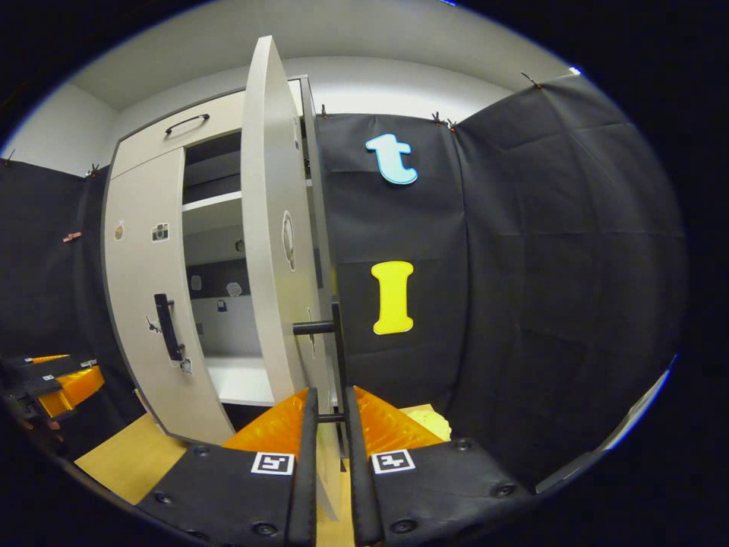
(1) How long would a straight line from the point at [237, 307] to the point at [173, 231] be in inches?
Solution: 8.2 inches
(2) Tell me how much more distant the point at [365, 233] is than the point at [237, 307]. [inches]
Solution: 4.1 inches
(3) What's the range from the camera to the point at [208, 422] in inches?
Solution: 7.4 inches
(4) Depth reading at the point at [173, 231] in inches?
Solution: 6.7 inches
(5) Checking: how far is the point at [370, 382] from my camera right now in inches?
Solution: 18.2 inches
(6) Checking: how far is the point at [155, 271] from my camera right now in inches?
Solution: 6.6 inches
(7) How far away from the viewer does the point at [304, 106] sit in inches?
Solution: 6.9 inches
